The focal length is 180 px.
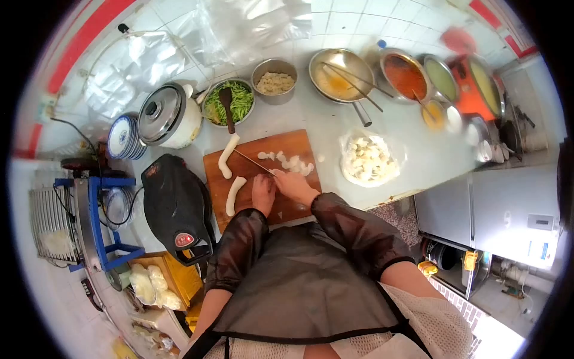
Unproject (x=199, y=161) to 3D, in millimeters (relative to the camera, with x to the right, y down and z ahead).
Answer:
(-355, -87, 635)

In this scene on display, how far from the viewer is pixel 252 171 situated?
608 mm

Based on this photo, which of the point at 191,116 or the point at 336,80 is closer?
the point at 191,116

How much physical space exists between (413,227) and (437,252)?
364 millimetres

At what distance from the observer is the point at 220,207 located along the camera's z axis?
606mm

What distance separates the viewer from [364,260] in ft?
1.129

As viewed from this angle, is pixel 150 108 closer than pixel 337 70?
Yes

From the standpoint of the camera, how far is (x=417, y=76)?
54.8 centimetres

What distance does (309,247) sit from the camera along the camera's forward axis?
358mm

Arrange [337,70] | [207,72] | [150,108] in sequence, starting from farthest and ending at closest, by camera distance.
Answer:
[337,70] > [207,72] > [150,108]

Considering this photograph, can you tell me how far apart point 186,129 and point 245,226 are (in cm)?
39.1

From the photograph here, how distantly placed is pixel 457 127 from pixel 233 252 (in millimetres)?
1102

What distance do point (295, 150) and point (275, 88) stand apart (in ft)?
0.811

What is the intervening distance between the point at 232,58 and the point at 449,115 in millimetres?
952

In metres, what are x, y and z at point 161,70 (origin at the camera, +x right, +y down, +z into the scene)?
(-0.361, -0.313, 0.337)

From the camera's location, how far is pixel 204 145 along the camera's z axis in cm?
64.0

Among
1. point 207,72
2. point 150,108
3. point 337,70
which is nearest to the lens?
point 150,108

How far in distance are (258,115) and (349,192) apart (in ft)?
1.446

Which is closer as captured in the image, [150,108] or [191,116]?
[150,108]

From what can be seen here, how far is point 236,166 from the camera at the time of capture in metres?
0.601

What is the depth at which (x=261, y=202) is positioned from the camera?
0.543m

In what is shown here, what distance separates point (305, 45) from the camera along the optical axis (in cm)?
50.8

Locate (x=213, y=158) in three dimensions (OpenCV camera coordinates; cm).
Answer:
(-28.1, -8.9, 61.2)
